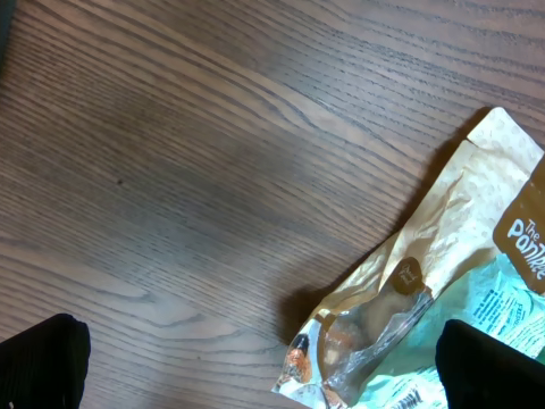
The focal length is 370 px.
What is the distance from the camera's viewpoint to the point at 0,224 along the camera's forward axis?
0.767 feet

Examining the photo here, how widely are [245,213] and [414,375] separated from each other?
136 millimetres

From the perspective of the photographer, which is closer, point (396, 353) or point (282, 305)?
point (396, 353)

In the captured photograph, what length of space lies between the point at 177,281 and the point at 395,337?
0.143 meters

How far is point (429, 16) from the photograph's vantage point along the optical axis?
21.2 centimetres

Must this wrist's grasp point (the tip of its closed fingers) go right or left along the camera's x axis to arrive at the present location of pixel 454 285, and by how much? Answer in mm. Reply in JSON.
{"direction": "right", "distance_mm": 107}

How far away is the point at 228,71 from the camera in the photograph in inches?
8.45

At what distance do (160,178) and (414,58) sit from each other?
16.9cm

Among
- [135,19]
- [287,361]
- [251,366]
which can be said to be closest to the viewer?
[135,19]

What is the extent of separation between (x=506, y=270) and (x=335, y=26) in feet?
0.548

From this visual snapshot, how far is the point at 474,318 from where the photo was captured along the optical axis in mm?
204

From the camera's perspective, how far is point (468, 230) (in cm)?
21.1

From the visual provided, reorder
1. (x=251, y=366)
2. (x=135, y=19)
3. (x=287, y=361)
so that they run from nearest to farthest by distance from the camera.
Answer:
(x=135, y=19) → (x=287, y=361) → (x=251, y=366)

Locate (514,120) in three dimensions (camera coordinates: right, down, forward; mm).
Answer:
(150, -52, 232)

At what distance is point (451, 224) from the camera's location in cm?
21.3

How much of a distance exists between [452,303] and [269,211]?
11.8 centimetres

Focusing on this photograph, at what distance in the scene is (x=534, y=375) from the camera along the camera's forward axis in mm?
67

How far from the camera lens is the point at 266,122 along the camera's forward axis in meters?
0.224

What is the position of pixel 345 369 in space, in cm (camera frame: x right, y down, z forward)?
(4.4, 9.9, 22.2)

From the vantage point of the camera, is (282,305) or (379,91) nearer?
(379,91)

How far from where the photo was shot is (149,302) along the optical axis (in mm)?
254

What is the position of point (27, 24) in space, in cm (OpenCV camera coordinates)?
(-13.9, -10.2, 20.2)

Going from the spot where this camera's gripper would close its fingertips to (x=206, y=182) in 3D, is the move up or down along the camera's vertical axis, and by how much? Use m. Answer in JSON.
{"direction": "up", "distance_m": 0.048}

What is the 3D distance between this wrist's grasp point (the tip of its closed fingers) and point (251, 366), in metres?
0.197

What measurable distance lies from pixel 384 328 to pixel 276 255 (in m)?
0.080

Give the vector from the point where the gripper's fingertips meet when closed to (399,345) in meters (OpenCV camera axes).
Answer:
(0.077, 0.048, 0.120)

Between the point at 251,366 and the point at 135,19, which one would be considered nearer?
the point at 135,19
